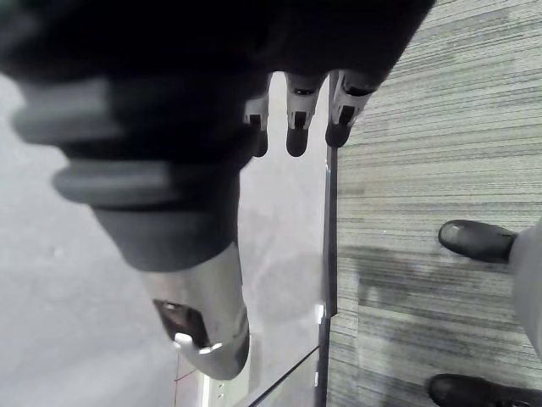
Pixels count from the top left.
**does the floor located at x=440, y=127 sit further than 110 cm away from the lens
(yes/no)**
no

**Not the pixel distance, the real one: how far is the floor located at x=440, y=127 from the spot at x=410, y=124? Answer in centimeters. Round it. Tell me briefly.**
Estimated: 6 cm.

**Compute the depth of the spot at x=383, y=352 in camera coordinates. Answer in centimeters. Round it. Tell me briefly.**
Somewhere near 57 cm.

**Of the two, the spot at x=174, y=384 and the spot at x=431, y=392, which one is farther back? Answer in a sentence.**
My answer is the spot at x=431, y=392.

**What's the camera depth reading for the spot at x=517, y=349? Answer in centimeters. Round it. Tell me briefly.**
Maybe 45 cm.

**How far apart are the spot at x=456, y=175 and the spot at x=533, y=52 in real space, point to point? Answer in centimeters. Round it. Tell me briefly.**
Straight line: 29 cm.

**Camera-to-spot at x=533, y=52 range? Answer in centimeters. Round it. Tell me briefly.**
About 50 cm from the camera.

